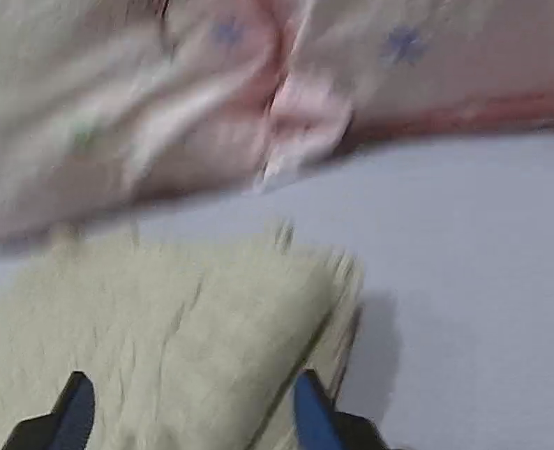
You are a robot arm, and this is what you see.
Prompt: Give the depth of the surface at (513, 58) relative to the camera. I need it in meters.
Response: Approximately 0.212 m

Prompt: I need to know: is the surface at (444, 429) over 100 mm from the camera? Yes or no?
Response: Yes

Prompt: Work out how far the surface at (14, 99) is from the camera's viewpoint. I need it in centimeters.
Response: Approximately 28.1 cm

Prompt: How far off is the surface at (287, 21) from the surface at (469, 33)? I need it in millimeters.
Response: Approximately 117 mm

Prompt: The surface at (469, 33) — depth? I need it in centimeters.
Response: Approximately 20.9 cm

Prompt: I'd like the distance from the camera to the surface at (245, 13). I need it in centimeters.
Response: Approximately 27.1 cm

